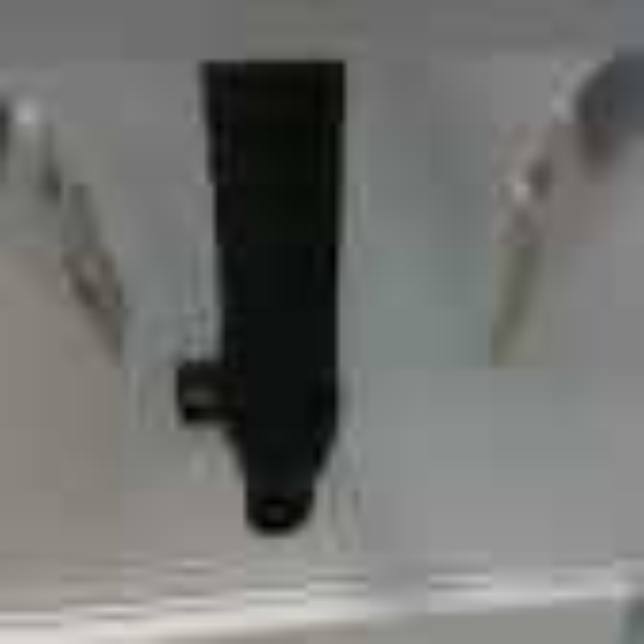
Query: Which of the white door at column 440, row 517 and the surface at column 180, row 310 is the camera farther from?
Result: the white door at column 440, row 517
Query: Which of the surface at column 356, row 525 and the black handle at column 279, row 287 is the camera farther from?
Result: the surface at column 356, row 525
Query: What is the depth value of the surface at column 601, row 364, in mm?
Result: roughly 319 millimetres
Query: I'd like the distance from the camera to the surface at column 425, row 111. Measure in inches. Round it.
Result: roughly 10 inches
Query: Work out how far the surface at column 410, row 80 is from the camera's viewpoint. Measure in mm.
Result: roughly 261 millimetres
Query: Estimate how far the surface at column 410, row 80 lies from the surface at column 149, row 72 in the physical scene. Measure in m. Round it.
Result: roughly 0.08 metres
